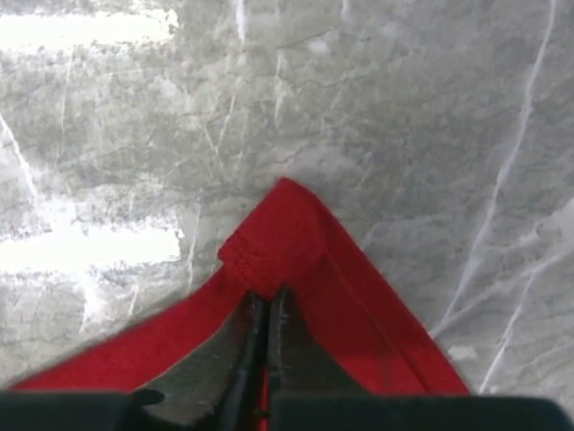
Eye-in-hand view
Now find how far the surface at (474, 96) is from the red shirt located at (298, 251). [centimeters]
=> about 6.0 centimeters
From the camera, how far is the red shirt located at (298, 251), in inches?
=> about 5.6 inches
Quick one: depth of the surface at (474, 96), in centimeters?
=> about 13.4 centimeters
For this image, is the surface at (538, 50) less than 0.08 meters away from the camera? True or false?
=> false
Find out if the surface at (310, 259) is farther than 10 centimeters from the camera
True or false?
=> true
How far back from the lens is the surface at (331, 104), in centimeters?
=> about 13.3 centimeters
